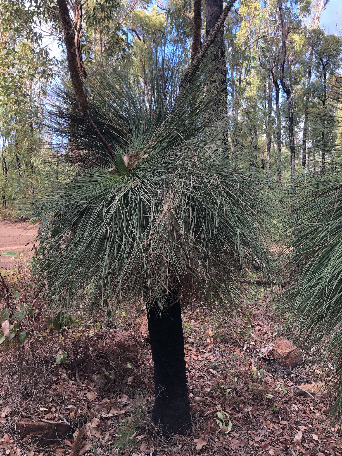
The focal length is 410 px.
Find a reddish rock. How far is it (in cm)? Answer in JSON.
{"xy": [42, 430], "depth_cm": 253.6}
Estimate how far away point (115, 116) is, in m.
2.30
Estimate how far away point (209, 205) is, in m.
1.99
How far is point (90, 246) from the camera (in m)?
2.02
